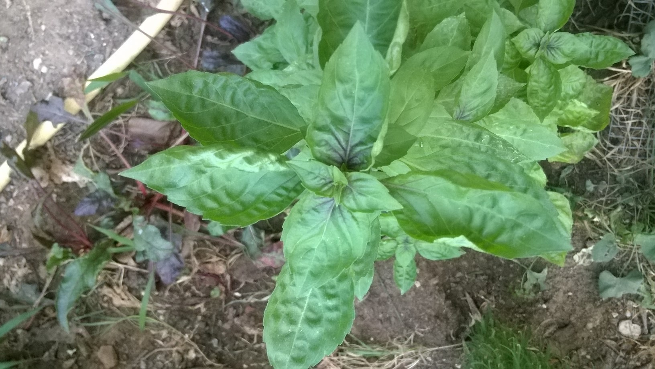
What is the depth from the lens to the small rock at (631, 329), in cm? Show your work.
Edge pixels: (617, 328), (641, 328)
Physical size parallel to the image plane ~ 2.5 cm
Size in pixels = 641 - 617 = 24 px
Focal length ~ 530 px
Depth = focal length * physical size / size in pixels = 530 * 2.5 / 24 = 55.2 cm
